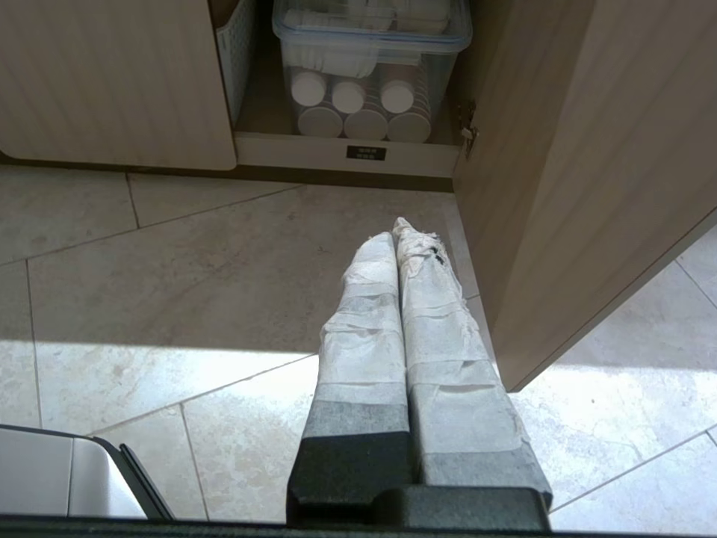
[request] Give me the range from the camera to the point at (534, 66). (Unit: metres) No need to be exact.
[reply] about 0.57 metres
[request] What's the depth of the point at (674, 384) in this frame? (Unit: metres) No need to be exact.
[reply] about 0.79 metres
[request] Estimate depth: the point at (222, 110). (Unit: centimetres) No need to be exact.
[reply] about 77 centimetres
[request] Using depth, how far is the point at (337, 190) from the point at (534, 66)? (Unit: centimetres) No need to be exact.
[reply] about 47 centimetres
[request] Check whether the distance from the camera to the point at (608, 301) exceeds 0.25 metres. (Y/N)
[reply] Y
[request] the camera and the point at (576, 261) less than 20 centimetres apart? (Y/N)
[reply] N
